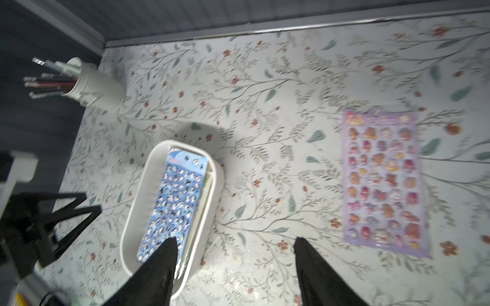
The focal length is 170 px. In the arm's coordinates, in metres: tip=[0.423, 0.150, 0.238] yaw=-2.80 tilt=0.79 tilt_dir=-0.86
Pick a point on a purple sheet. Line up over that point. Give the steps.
Purple sheet: at (383, 183)
Where the gripper would land: (282, 214)
Offset right in the picture: about 0.151 m
Offset up in the picture: about 0.047 m
Picture right, in the arm's axes = (cos(yaw), sin(yaw)) = (cos(-2.80), sin(-2.80)) = (-0.942, -0.335)
Picture up, in the arm's axes = (-sin(yaw), cos(yaw)) = (0.335, -0.942)
Move = offset right * picture right + offset up * picture up = 0.151 * (-0.942, -0.335) + 0.047 * (0.335, -0.942) = (-0.126, -0.095) m
New position = tip + move = (0.423, 0.150) + (-0.126, -0.095) = (0.297, 0.055) m
Length of the move = sqrt((-0.126)^2 + (-0.095)^2) = 0.158 m
Lined up already (within 0.02 m)? 0.158 >= 0.02, so no
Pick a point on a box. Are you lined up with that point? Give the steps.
Box: at (140, 201)
Where the gripper would land: (282, 214)
Offset right in the picture: about -0.270 m
Offset up in the picture: about 0.019 m
Picture right, in the arm's axes = (cos(yaw), sin(yaw)) = (cos(-2.80), sin(-2.80)) = (-0.942, -0.335)
Picture up, in the arm's axes = (-sin(yaw), cos(yaw)) = (0.335, -0.942)
Move = offset right * picture right + offset up * picture up = -0.270 * (-0.942, -0.335) + 0.019 * (0.335, -0.942) = (0.261, 0.073) m
New position = tip + move = (0.423, 0.150) + (0.261, 0.073) = (0.684, 0.223) m
Length of the move = sqrt(0.261^2 + 0.073^2) = 0.271 m
Lined up (within 0.02 m)? 0.271 >= 0.02, so no
